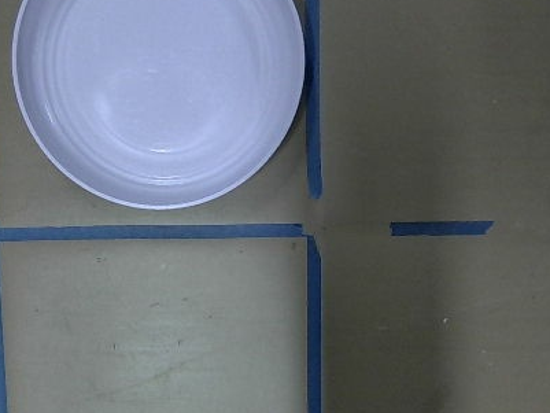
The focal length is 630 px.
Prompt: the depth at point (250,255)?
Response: Estimated at 46.8 centimetres.

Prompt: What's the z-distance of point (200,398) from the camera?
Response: That's 47.9 centimetres.

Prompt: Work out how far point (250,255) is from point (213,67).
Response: Estimated: 13.8 centimetres.

